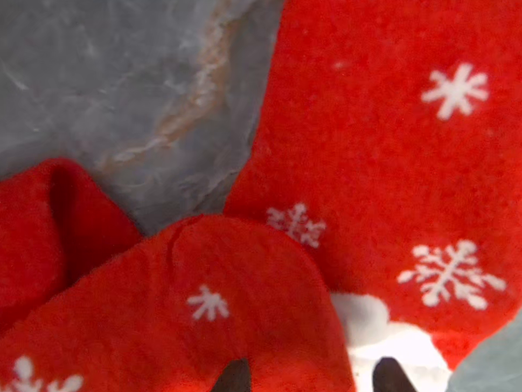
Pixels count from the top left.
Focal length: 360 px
Should a centred tool travel towards or away from the right side of the frame to grab the red Santa sock at (x=449, y=83)? -> towards
To set a cup down as far from the red Santa sock at (x=449, y=83) as possible, which side of the image should it go on, right or left? -> left
